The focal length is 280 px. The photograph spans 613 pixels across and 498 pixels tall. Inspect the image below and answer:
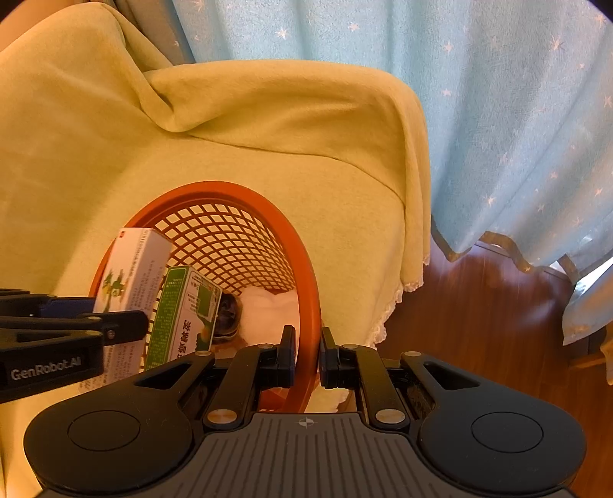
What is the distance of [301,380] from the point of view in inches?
4.83

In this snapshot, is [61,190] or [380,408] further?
[61,190]

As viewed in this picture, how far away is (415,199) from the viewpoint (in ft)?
1.44

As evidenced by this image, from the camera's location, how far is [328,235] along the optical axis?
1.359ft

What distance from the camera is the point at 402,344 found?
736 mm

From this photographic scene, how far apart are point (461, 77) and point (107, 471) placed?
63.7cm

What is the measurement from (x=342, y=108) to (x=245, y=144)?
21.6cm

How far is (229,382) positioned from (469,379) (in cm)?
6.6

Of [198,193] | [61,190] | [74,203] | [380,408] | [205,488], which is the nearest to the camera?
[205,488]

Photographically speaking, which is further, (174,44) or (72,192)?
(174,44)

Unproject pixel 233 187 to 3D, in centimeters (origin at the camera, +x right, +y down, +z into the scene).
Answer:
(-4.4, -5.1, 17.3)

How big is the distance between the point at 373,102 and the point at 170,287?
353 millimetres

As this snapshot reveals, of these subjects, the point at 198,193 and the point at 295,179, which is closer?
the point at 198,193

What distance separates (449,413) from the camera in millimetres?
54

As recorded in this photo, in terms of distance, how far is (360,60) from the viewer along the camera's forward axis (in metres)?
0.43

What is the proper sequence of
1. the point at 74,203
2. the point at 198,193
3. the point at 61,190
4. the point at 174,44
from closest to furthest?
the point at 198,193
the point at 61,190
the point at 74,203
the point at 174,44

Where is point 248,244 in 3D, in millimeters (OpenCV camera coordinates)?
(-45, -19, 230)

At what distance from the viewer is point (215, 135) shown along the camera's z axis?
53.8 cm

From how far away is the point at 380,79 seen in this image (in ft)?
1.09

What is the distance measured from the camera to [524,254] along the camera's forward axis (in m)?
0.69

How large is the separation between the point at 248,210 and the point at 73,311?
135 mm

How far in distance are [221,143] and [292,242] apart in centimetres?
49.4

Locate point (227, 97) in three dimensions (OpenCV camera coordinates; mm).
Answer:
(-135, -298, 431)
